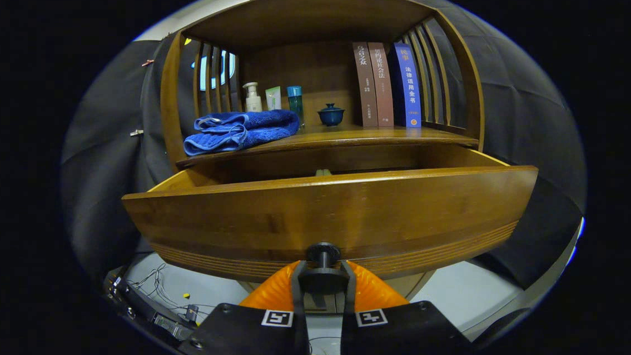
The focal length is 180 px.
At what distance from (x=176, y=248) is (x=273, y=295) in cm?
15.9

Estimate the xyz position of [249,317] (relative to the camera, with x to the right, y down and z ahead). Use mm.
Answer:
(-31, 70, 53)

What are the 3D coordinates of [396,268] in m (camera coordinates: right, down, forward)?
(0.070, 0.089, 0.128)

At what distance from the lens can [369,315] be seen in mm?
56

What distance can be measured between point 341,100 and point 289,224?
0.501 meters

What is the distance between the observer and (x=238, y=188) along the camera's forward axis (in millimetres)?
125

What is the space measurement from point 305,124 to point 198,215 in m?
0.481

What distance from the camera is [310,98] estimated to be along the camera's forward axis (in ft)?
1.691

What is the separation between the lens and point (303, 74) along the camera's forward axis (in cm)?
48.1

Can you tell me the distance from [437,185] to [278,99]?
0.451 meters

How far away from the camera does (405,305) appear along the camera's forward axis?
2.27 inches

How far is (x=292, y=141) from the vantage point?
0.819 ft

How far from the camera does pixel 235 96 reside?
47.6 centimetres

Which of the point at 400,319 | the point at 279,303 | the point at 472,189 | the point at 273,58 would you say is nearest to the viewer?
the point at 400,319

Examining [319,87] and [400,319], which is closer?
[400,319]

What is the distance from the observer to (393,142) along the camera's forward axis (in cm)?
22.3

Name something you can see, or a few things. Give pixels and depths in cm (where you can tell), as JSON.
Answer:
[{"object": "teal bottle", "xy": [294, 101], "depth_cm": 43.7}, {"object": "dark blue lidded cup", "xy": [331, 115], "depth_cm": 42.2}, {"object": "wooden drawer", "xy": [327, 216], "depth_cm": 12.3}, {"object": "dark round drawer knob", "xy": [323, 253], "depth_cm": 12.6}, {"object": "folded blue towel", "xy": [241, 130]}, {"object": "pump bottle", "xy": [252, 98], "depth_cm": 43.3}]

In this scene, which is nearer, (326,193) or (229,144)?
(326,193)
